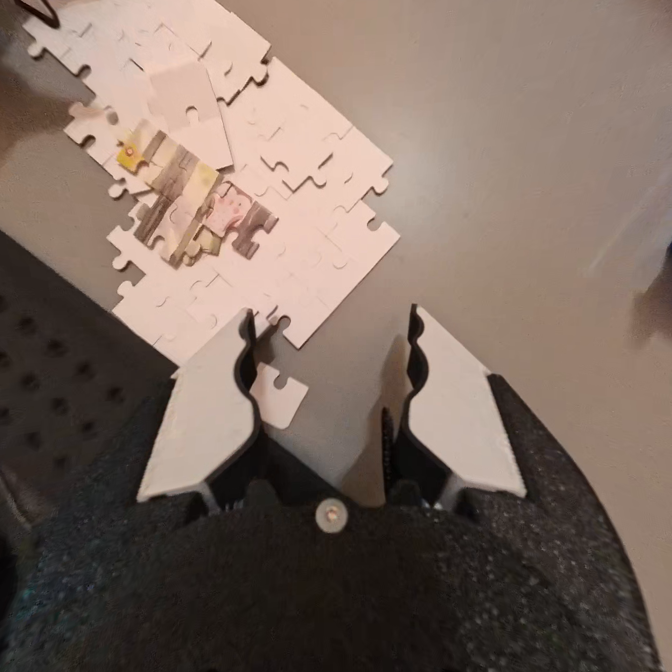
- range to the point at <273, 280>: 175 mm.
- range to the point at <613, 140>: 171 mm.
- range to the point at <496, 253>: 172 mm.
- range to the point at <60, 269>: 179 mm.
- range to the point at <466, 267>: 173 mm.
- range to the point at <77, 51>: 182 mm.
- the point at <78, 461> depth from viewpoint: 156 mm.
